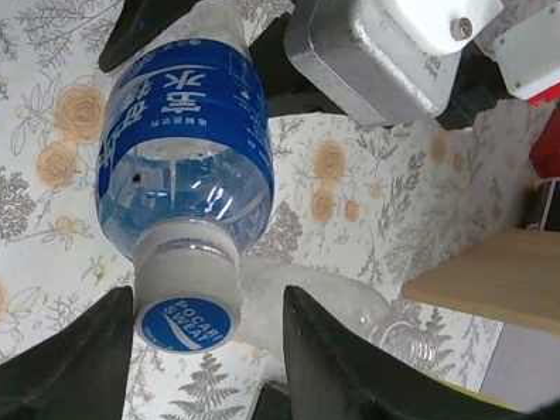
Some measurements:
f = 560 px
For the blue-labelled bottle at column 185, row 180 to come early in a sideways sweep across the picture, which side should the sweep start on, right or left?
left

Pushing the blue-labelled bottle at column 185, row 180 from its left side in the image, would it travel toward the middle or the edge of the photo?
the middle

